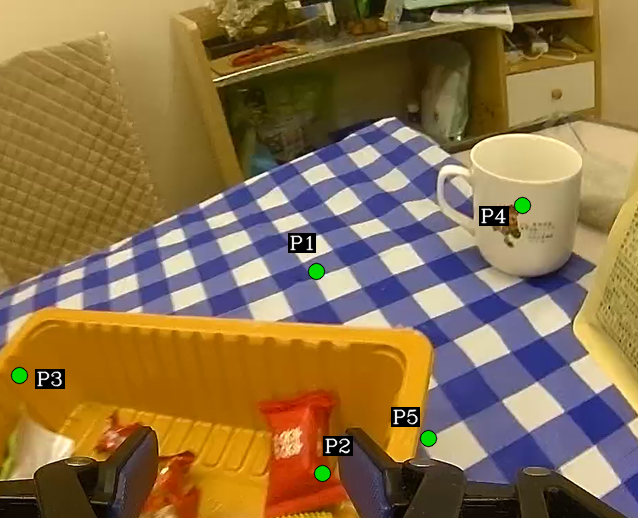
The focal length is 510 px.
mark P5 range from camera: 275 millimeters
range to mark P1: 420 millimeters
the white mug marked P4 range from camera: 333 millimeters
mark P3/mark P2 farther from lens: mark P3
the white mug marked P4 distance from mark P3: 357 millimeters
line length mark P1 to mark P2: 204 millimeters
